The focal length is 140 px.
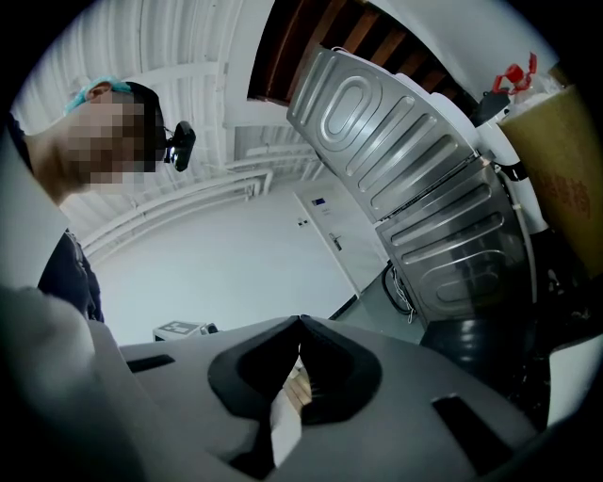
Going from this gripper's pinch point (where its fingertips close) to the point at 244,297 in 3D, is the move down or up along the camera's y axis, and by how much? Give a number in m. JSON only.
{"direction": "down", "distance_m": 0.602}

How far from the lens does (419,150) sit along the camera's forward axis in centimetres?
33.2

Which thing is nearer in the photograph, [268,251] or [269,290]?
[269,290]

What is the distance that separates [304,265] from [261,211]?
1050 millimetres

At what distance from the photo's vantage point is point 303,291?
188.6 cm

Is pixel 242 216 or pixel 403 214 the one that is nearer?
pixel 403 214

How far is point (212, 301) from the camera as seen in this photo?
1463mm

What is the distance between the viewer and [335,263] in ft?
7.278

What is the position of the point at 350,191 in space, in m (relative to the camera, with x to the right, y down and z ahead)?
(0.230, -0.244, 0.621)

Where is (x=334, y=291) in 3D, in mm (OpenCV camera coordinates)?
(485, 717, 2039)

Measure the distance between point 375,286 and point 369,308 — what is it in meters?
0.402

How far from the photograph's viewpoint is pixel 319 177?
2.821 meters

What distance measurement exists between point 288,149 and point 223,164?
34.43 inches

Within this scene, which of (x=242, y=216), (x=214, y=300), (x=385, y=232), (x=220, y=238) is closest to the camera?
(x=385, y=232)

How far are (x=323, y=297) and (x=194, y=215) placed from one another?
2182 mm

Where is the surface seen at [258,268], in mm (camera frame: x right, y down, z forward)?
(-558, 327, 1783)

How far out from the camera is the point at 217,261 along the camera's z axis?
163.2 centimetres

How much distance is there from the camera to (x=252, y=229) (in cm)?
193.4

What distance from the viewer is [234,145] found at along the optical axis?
1.289 m

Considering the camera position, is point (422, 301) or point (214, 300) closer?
point (422, 301)

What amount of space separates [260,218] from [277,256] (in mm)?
621

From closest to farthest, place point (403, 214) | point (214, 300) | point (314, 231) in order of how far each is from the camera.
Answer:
point (403, 214), point (214, 300), point (314, 231)

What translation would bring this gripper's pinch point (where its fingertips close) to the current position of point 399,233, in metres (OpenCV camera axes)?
(0.409, -0.093, 0.406)

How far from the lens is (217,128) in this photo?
3.129 ft

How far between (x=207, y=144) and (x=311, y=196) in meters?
1.825

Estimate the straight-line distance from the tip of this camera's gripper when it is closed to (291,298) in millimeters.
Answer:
1824

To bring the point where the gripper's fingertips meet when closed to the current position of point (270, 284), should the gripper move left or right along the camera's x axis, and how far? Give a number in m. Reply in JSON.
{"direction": "left", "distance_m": 0.390}
